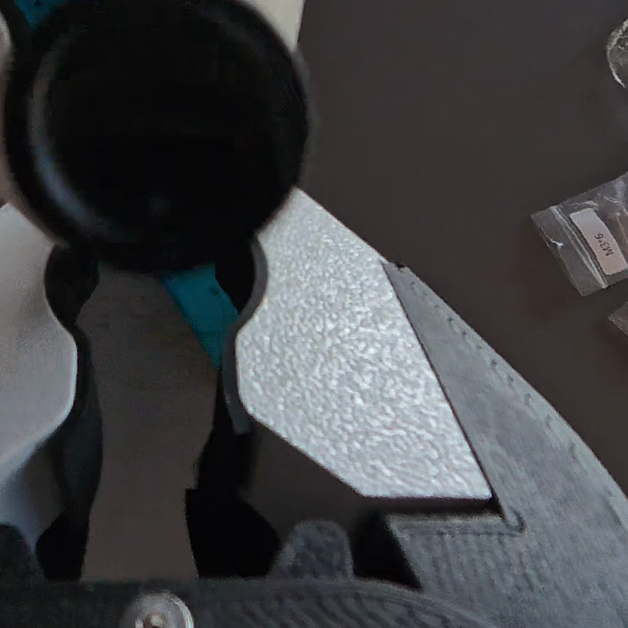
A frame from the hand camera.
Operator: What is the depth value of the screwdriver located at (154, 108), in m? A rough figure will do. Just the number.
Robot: 0.03
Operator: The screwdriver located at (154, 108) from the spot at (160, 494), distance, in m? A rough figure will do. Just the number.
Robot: 0.26
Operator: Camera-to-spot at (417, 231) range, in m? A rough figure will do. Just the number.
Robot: 0.30
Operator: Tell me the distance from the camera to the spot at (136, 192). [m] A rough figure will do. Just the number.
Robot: 0.04
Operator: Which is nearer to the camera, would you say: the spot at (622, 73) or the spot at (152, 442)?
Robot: spot at (152, 442)
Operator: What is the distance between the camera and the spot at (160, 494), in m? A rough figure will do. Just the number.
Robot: 0.28
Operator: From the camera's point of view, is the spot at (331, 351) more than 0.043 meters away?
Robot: Yep
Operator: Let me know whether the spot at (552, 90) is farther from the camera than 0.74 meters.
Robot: Nope
